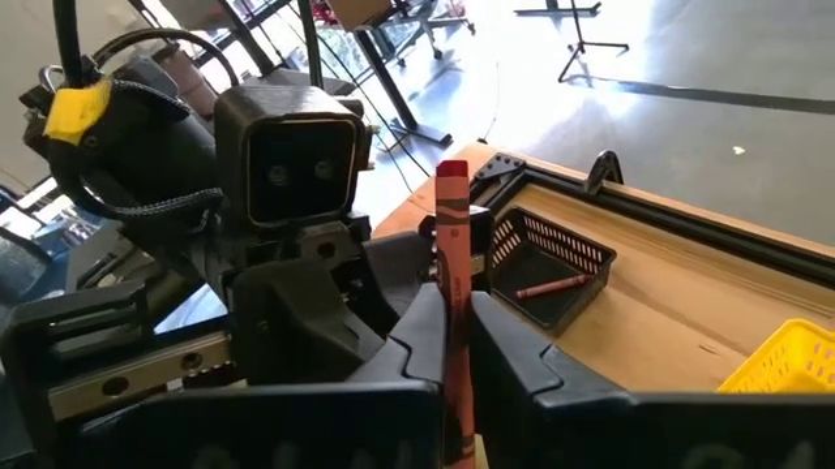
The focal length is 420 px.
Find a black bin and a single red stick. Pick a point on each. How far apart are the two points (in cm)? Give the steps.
Black bin: at (561, 240), depth ≈ 49.8 cm
Single red stick: at (551, 285), depth ≈ 49.5 cm
Gap across the image ≈ 5.5 cm
Depth gap = 49.8 - 49.5 = 0.3 cm
Straight-line distance = √(gap across the image² + depth gap²) = √(5.5² + 0.3²) = 5.5 cm
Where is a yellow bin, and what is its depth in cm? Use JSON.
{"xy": [783, 358], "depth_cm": 32.8}
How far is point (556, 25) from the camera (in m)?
2.860
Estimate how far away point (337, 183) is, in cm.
17.4
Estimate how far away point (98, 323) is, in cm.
13.1
